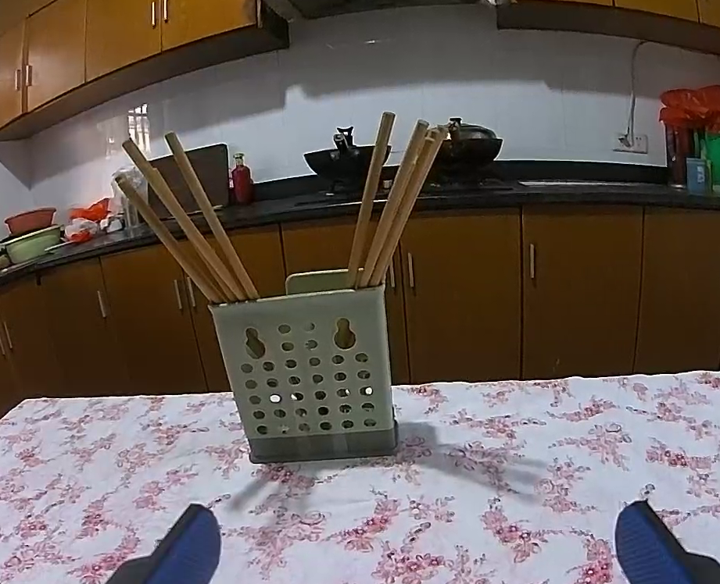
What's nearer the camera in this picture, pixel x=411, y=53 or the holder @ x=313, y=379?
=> the holder @ x=313, y=379
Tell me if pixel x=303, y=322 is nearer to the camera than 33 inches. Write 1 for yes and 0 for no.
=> 1
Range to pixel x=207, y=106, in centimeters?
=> 201.6 centimeters
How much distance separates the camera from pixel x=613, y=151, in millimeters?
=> 1795 millimeters
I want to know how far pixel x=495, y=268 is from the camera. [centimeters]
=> 145.4 centimeters
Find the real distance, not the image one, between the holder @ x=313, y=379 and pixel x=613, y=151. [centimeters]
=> 193.2 centimeters
